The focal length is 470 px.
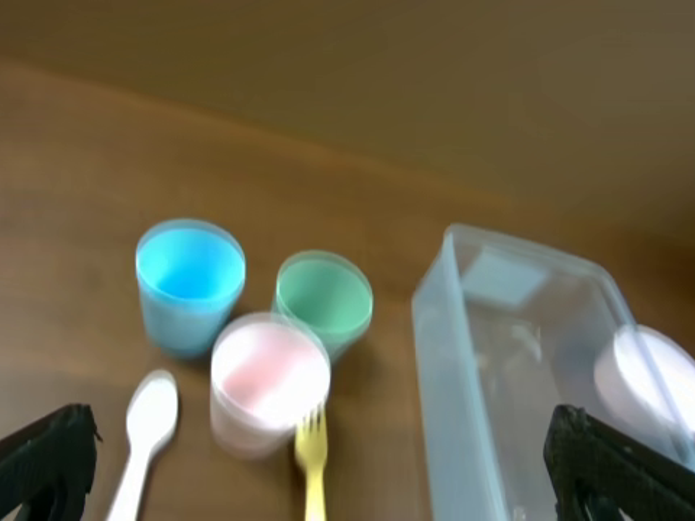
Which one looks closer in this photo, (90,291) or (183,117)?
(90,291)

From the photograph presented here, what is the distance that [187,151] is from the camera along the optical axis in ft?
1.756

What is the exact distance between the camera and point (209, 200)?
494mm

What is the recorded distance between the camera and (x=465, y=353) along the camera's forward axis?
35.6 centimetres

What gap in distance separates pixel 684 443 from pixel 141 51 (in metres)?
0.680

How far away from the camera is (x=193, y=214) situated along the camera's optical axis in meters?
0.473

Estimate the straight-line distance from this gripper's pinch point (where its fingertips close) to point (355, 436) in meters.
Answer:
0.303

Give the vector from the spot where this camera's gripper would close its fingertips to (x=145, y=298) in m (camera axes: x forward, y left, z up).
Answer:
(0.219, 0.132, 0.008)

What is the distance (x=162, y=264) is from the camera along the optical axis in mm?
354

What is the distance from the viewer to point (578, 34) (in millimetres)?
558

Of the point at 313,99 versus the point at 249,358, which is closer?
the point at 249,358

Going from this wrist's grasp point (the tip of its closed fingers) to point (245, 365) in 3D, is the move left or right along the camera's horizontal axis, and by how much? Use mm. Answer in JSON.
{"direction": "left", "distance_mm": 67}

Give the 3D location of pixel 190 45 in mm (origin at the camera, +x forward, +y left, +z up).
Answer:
(534, 182, 249)

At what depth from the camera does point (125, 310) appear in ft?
1.239

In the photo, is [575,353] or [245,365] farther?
[575,353]

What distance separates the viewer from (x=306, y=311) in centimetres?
40.8

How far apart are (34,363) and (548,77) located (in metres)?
0.625

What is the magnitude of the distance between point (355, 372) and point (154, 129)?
366 mm

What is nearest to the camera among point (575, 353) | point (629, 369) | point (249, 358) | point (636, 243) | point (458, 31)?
point (249, 358)

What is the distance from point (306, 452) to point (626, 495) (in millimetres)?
309

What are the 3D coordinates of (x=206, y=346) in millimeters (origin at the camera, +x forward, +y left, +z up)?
(363, 111, -68)

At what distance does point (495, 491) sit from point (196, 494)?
0.194m

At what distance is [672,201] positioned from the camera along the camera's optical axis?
2.475 feet

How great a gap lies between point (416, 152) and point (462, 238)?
257 mm

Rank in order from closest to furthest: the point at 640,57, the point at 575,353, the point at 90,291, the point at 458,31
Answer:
1. the point at 90,291
2. the point at 575,353
3. the point at 458,31
4. the point at 640,57

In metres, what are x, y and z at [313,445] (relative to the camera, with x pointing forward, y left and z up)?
(0.357, 0.026, -0.141)

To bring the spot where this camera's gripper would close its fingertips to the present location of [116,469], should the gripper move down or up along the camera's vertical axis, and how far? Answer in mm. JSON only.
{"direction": "down", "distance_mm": 105}
